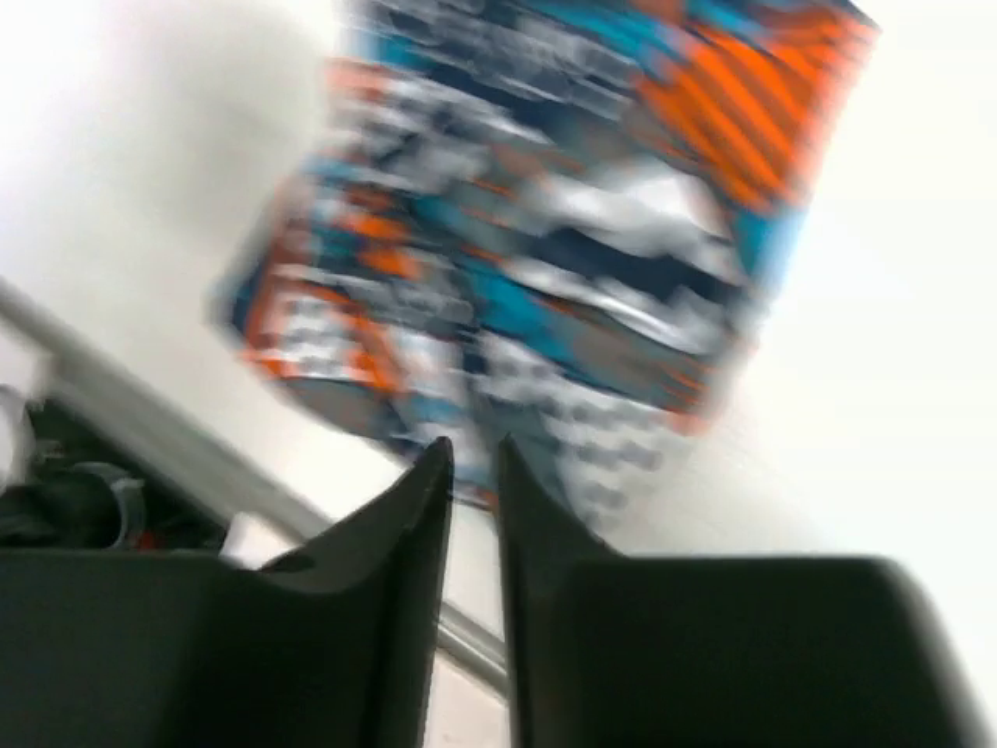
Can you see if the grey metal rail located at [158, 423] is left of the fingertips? Yes.
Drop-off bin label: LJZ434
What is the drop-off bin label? LJZ434
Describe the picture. A blurry view past two dark gripper fingers shows a crumpled patterned cloth on a white surface, with a grey rail-like edge and dark clutter at the lower left.
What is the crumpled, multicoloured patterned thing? It looks like a piece of patterned fabric.
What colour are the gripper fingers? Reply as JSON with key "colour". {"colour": "black"}
